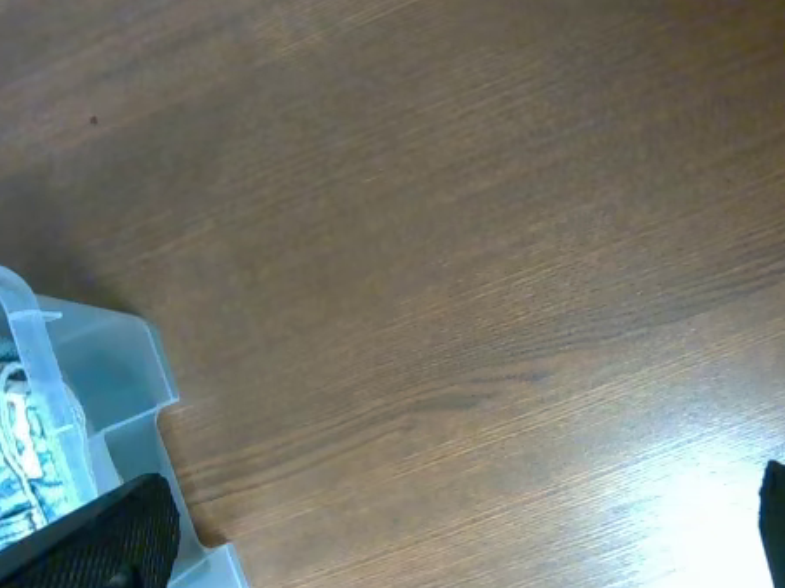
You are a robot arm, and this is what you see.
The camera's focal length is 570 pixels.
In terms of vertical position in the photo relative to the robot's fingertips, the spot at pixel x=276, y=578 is further down.
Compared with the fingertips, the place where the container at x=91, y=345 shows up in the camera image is higher.
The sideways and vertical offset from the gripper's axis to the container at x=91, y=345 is 7.6 inches to the left and 3.1 inches down.
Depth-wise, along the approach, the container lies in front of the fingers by 7.6 inches.
